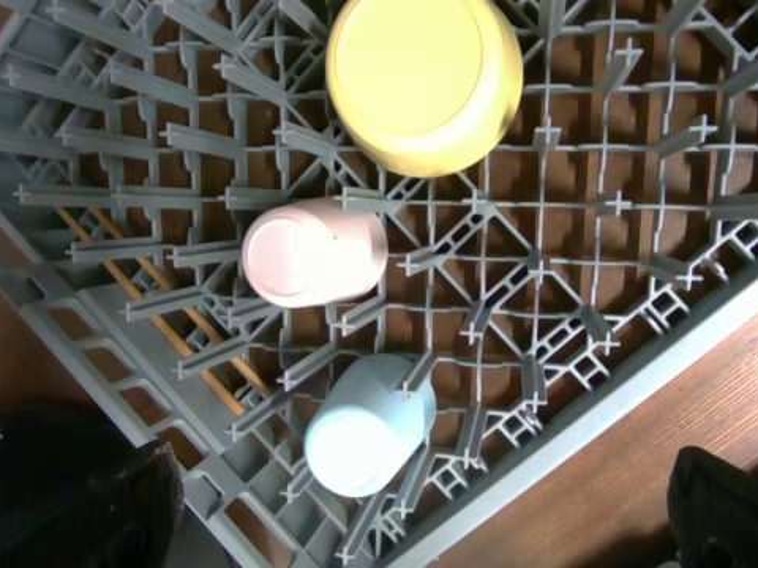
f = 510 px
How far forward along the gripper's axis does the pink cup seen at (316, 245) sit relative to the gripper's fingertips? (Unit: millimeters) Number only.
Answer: 198
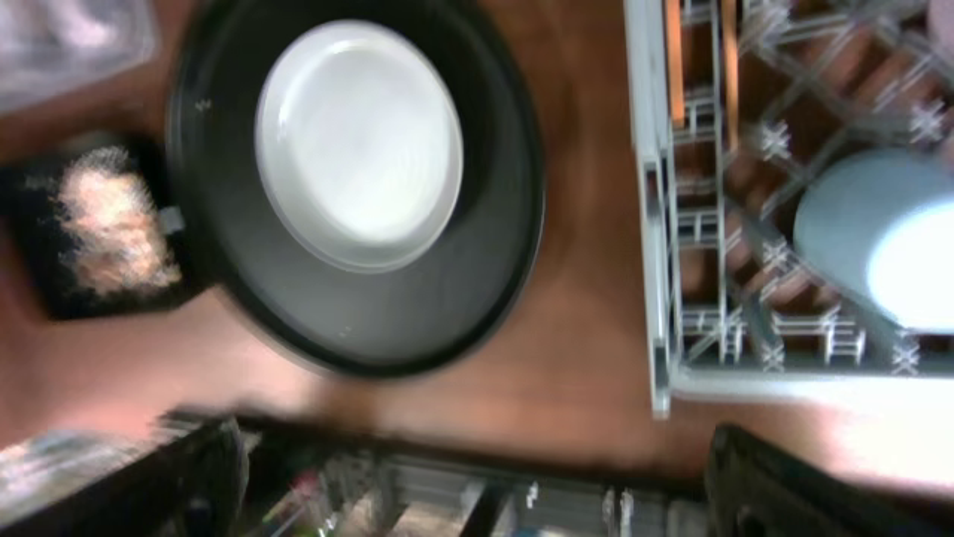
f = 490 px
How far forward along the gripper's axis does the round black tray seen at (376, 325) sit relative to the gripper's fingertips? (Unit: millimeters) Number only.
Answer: 314
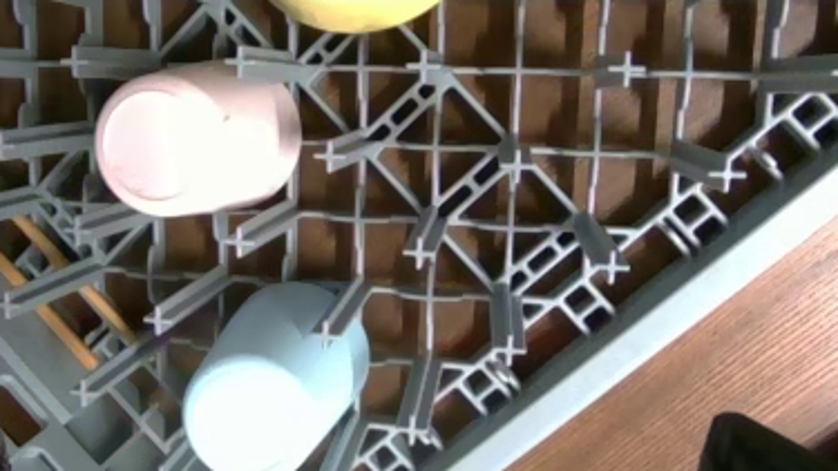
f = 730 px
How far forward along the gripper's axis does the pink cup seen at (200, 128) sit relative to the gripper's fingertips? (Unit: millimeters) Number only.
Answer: 198
